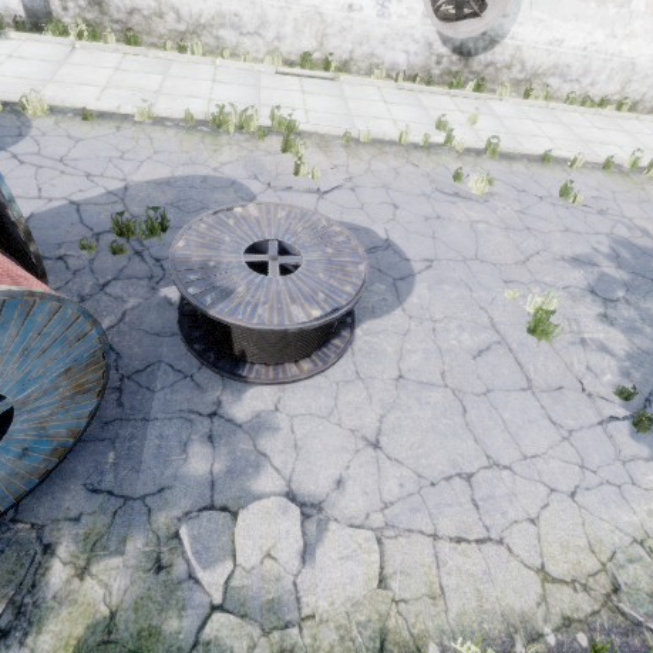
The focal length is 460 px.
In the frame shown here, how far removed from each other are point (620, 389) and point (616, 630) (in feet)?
8.62

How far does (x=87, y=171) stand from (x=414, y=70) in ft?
29.3

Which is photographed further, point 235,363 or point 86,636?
point 235,363

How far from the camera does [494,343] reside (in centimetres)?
569

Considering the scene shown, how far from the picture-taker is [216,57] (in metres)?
11.1

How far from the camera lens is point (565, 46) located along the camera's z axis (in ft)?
38.2

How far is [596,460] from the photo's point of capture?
4728mm

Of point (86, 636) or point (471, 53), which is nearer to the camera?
point (86, 636)

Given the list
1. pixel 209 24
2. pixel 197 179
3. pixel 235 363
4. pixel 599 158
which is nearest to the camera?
pixel 235 363

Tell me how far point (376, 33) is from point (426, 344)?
31.0ft

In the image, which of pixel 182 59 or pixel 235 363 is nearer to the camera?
pixel 235 363

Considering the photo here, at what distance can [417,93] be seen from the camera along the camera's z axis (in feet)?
37.6

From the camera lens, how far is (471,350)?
5.55 meters

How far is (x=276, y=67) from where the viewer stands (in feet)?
35.4

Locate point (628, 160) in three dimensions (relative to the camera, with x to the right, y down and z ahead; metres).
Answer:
(7.02, -3.88, 10.03)

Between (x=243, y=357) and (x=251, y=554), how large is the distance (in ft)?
6.27

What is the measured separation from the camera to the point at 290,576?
3.68 m

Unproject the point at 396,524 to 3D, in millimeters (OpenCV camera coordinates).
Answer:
(620, 1714, 4046)

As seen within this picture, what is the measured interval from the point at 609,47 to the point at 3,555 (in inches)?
632

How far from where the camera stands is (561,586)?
3862mm

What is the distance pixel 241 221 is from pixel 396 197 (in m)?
3.52

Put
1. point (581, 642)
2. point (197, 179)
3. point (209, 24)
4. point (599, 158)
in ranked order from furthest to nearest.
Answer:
point (209, 24), point (599, 158), point (197, 179), point (581, 642)

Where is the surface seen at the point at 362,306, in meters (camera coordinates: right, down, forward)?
(0.47, -0.27, 5.82)
